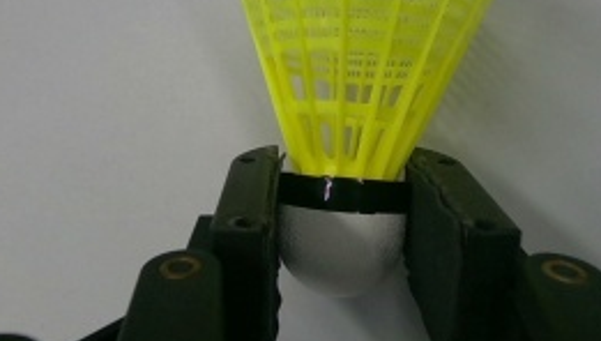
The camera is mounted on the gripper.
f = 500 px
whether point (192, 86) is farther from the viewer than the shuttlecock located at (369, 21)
yep
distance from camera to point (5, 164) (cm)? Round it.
15
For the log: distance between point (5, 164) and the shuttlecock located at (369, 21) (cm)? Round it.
12
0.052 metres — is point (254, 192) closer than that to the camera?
nope
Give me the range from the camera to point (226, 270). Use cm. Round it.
7
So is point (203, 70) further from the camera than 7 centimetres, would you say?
yep
